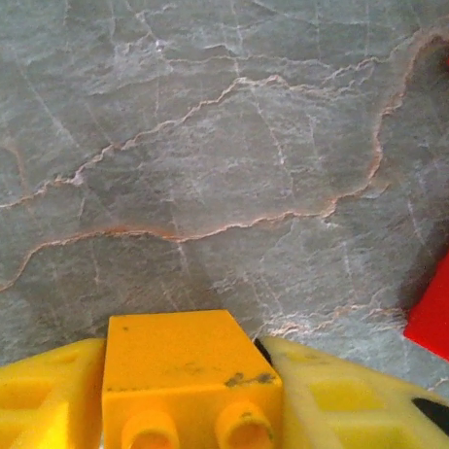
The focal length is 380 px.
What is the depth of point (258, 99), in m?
0.100
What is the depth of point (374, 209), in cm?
10.8
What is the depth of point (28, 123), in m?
0.093
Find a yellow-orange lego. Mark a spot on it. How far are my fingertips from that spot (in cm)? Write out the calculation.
Where the fingertips would meet: at (181, 358), depth ≈ 9.4 cm
Yellow-orange lego: at (189, 385), depth ≈ 6.7 cm
Forward = object depth − fingertip depth = 6.7 − 9.4 = -2.7 cm
Right of the fingertips ≈ 0.1 cm
Down from the fingertips ≈ -0.5 cm
Straight-line distance = √(forward² + right² + down²) = √((-2.7)² + 0.1² + (-0.5)²) = 2.7 cm
